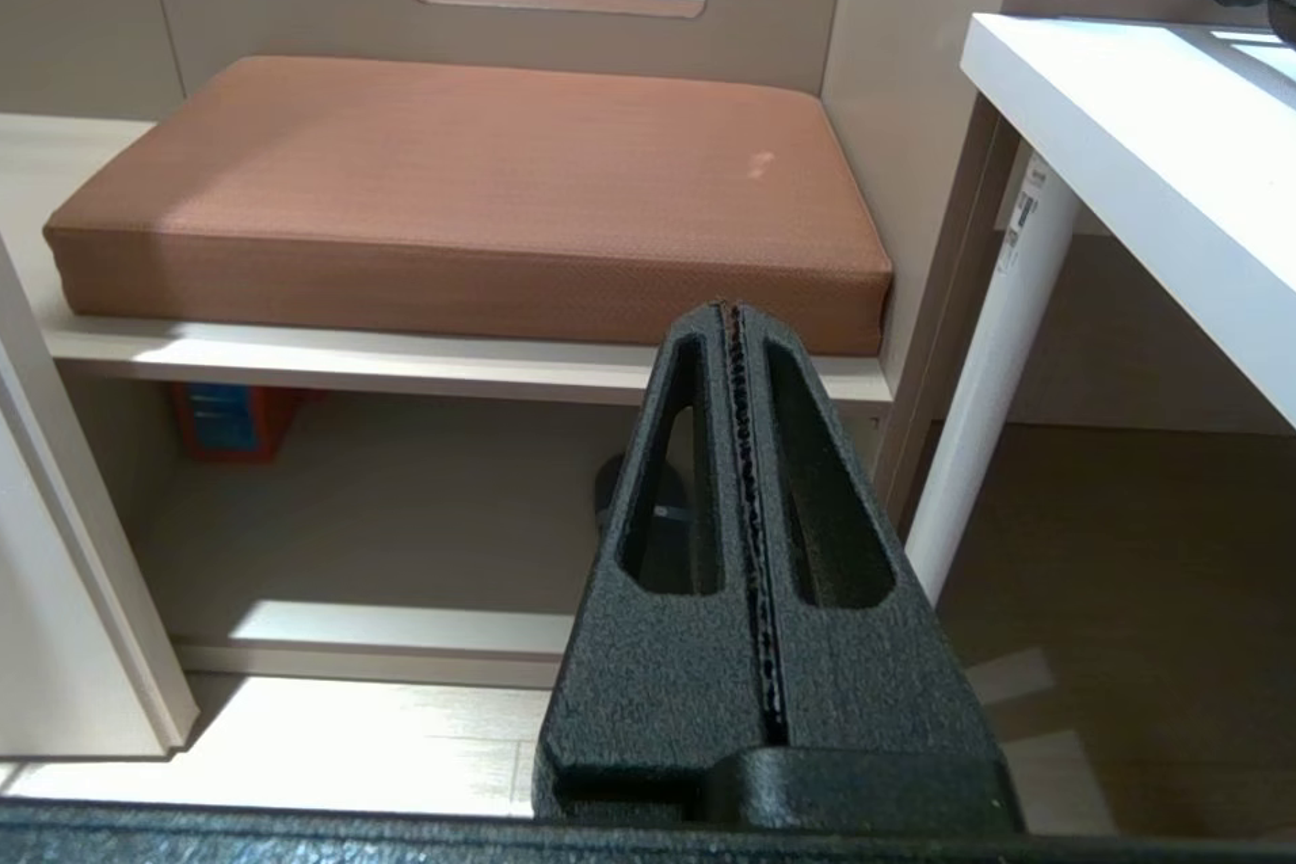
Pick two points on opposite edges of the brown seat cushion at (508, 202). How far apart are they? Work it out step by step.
Actual size ≈ 65.5 cm
Endpoints: (88, 180), (874, 222)
Size in pixels = √((874 - 88)² + (222 - 180)²) = 787 px
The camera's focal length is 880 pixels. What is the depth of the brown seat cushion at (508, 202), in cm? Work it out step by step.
Depth = focal length × actual size / size in pixels = 880 × 65.5 / 787 = 73.2 cm
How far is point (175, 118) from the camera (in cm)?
83.8
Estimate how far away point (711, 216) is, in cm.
73.9
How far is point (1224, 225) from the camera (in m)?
0.308
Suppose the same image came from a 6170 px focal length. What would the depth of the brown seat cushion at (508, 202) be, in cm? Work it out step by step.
Depth = focal length × actual size / size in pixels = 6170 × 65.5 / 787 = 513.5 cm
